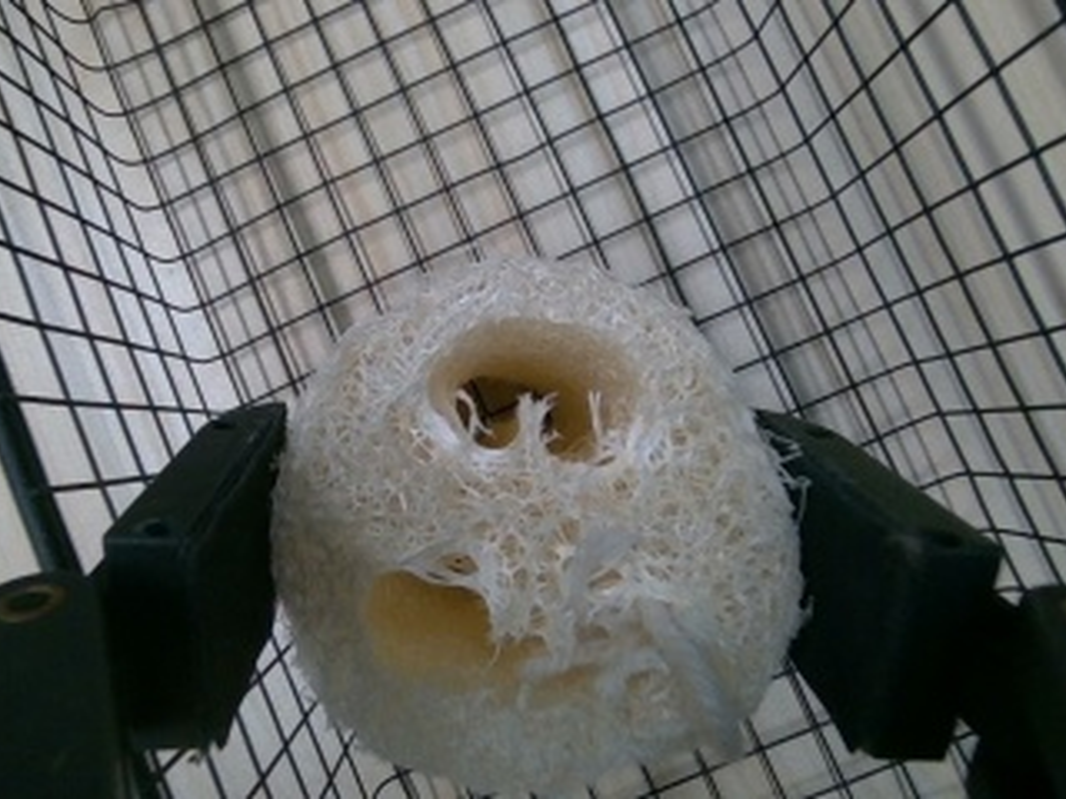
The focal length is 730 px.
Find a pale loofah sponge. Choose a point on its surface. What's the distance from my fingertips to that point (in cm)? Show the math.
Where the fingertips would meet: pixel (495, 441), depth ≈ 11.2 cm
Pale loofah sponge: pixel (534, 537), depth ≈ 7.4 cm
Ahead = object depth − fingertip depth = 7.4 − 11.2 = -3.8 cm
Right of the fingertips ≈ 0.1 cm
Down from the fingertips ≈ 0.8 cm
Straight-line distance = √(ahead² + right² + down²) = √((-3.8)² + 0.1² + 0.8²) = 3.9 cm
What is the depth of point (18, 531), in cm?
17.7
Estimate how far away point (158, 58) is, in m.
0.179
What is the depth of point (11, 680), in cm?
5.4
